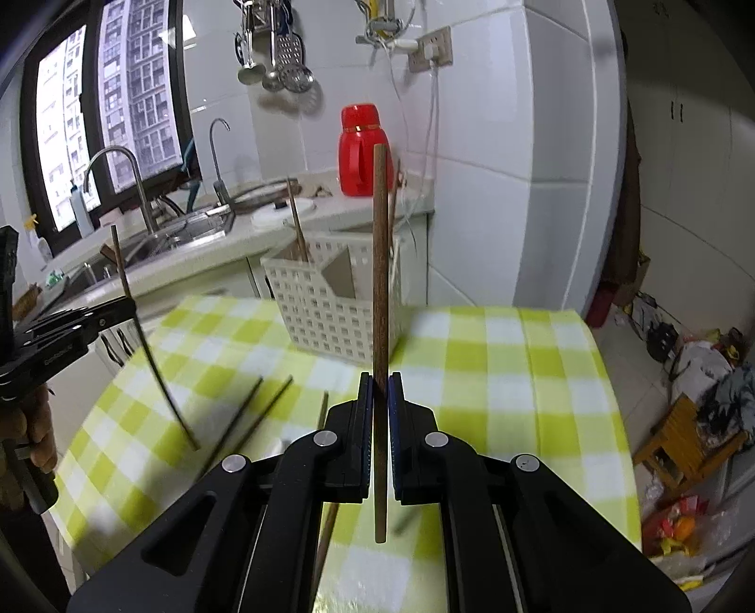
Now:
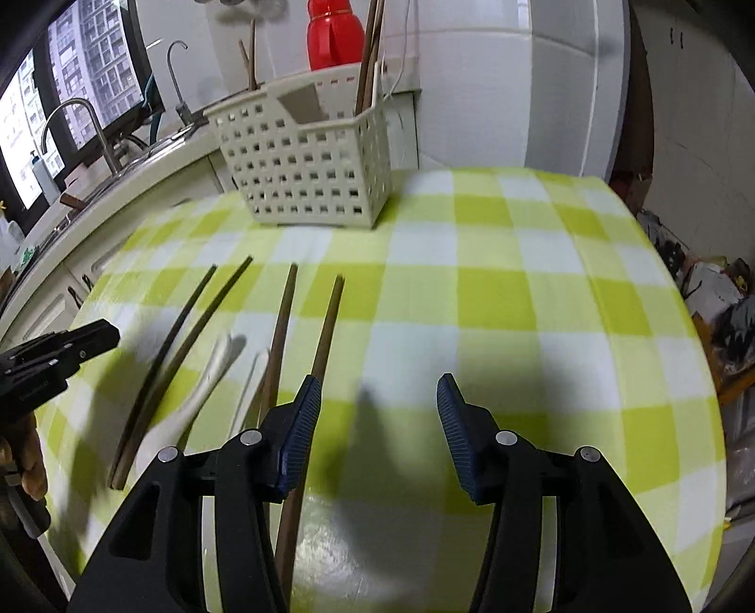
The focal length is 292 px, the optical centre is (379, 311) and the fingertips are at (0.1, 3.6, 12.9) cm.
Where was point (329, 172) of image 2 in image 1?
[356, 332]
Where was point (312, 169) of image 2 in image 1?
[344, 327]
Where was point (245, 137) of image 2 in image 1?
[294, 291]
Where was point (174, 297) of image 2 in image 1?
[226, 395]
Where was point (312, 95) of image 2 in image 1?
[346, 262]
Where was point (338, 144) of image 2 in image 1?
[365, 318]
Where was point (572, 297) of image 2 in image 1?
[519, 432]
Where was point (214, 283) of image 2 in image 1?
[263, 393]
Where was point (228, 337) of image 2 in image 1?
[280, 439]
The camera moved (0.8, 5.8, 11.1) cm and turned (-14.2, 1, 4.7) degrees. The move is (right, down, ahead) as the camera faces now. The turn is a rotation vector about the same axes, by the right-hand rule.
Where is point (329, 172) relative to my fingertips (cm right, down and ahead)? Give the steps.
Match in image 1: (356, 332)
Lens distortion: too large to triangulate
Depth by eye ≈ 21.9 cm
Right of the camera ≈ -4.1 cm
Down from the camera ≈ -11.5 cm
From the fingertips = (right, down, depth) − fingertips = (-4.1, -11.5, 21.9) − (0.1, 3.6, 12.9) = (-4.2, -15.1, 9.0) cm
Between the fingers? no
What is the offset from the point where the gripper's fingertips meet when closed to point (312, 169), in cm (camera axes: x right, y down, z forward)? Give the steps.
Match in image 1: (344, 327)
Lens distortion: too large to triangulate
Depth by eye ≈ 21.9 cm
Right of the camera ≈ -5.6 cm
Down from the camera ≈ -12.0 cm
From the fingertips = (right, down, depth) − fingertips = (-5.6, -12.0, 21.9) − (0.1, 3.6, 12.9) = (-5.7, -15.6, 9.0) cm
Between the fingers? no
